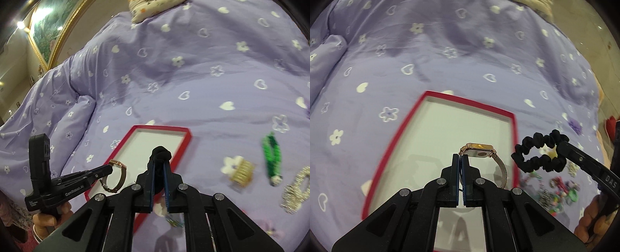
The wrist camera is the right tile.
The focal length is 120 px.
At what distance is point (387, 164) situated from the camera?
0.160m

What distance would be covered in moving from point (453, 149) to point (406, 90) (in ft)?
0.591

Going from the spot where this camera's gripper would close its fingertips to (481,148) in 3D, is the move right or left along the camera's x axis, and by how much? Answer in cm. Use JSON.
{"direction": "right", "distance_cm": 2.3}

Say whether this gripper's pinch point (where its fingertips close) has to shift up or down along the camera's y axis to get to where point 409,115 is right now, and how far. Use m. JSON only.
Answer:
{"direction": "up", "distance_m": 0.058}

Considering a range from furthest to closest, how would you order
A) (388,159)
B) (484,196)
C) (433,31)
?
(433,31) → (388,159) → (484,196)

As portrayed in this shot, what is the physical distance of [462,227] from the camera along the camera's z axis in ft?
0.430

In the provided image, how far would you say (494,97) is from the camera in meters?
0.295

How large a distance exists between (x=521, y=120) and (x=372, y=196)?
0.350 meters

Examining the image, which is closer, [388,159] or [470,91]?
[388,159]

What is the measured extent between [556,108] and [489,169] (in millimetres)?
399

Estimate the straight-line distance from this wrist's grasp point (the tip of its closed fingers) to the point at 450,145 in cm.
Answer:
8.5

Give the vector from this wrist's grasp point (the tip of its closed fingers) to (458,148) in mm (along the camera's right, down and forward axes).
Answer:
(-1, 2, 83)

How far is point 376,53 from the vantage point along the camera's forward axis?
269 mm

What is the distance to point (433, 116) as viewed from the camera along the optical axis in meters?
0.248

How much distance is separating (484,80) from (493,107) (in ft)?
0.361

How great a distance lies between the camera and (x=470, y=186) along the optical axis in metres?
0.075

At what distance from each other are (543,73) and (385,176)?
0.617m

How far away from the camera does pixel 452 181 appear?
0.082 m

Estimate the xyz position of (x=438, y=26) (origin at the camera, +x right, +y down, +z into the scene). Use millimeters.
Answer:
(-65, -312, 268)

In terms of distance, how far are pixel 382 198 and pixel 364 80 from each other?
0.310 metres

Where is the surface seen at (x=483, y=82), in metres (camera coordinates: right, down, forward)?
(0.067, -0.125, 0.313)

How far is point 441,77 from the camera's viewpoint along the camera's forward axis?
296mm

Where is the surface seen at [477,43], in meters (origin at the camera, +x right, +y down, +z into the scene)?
(0.060, -0.275, 0.318)

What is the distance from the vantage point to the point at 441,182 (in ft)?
0.256

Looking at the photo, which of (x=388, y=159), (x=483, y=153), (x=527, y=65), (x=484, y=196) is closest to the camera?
(x=484, y=196)

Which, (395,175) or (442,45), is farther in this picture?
(442,45)

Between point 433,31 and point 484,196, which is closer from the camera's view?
point 484,196
